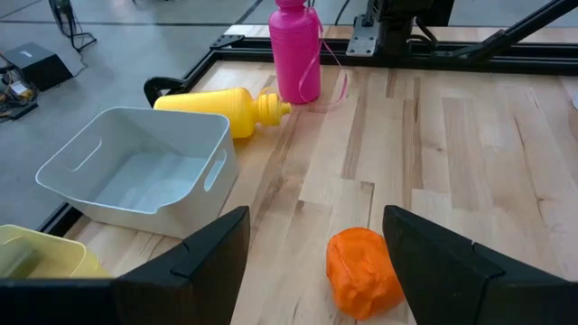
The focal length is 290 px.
Prompt: If this photo were rotated 180 degrees, which would then sit nearer the top edge, the pink bottle at [293, 22] or the yellow squeeze bottle at [231, 103]?
Response: The yellow squeeze bottle

Prompt: When a scanner sweeps this picture from top to bottom, does it reach the pink bottle at [293, 22] earlier than the yellow squeeze bottle at [231, 103]?
Response: Yes

